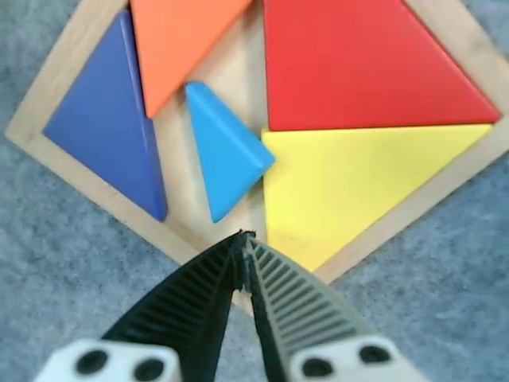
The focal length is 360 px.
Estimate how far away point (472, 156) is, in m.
0.112
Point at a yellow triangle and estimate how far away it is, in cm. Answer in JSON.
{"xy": [332, 181], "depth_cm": 11.8}
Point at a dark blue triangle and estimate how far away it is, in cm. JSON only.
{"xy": [99, 123], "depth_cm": 11.4}
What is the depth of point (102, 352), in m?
0.075
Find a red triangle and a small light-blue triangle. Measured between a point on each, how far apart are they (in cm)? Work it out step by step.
Red triangle: pixel (359, 63), depth: about 10.2 cm
Small light-blue triangle: pixel (235, 158), depth: about 11.0 cm
Gap in the image plane: about 4.4 cm
Depth gap = 11.0 - 10.2 = 0.8 cm
Straight-line distance = sqrt(gap in the image plane^2 + depth gap^2) = sqrt(4.4^2 + 0.8^2) = 4.5 cm
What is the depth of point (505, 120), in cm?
10.7
